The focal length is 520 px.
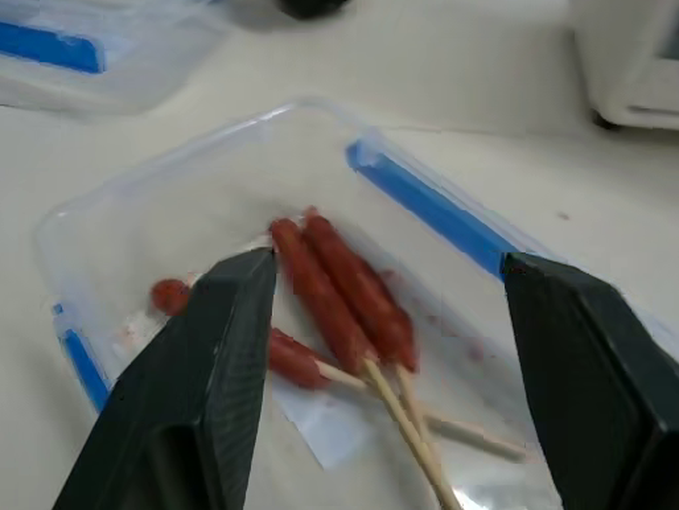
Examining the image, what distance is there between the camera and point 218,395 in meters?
0.065

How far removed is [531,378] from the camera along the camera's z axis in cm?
8.7

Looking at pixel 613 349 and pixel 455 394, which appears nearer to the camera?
pixel 613 349

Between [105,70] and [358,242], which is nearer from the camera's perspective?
[358,242]

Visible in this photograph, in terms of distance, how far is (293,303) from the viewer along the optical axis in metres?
0.235

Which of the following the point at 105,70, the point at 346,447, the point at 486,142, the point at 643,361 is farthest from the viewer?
the point at 105,70

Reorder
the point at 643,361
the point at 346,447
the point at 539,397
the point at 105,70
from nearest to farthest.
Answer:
1. the point at 643,361
2. the point at 539,397
3. the point at 346,447
4. the point at 105,70

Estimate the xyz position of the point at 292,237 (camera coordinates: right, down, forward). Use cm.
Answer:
(-2.2, -0.9, 24.6)

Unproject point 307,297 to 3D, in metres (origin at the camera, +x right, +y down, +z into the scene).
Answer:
(-0.014, 0.018, 0.228)

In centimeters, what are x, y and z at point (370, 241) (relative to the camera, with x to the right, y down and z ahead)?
(1.5, -0.7, 25.2)

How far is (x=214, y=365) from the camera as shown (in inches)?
2.57

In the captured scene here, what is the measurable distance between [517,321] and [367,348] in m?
0.121

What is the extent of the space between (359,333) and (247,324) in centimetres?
14.0

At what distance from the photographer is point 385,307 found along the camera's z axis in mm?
221

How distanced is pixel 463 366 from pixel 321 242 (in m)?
0.084

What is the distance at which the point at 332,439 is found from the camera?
196 mm

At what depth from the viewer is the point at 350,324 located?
0.216 meters

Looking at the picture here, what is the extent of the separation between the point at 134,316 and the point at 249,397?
169 millimetres

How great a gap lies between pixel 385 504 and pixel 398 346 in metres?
0.057

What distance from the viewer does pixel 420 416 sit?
197mm

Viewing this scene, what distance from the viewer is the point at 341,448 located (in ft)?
0.636

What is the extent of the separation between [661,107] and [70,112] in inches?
14.57

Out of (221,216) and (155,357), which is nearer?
(155,357)
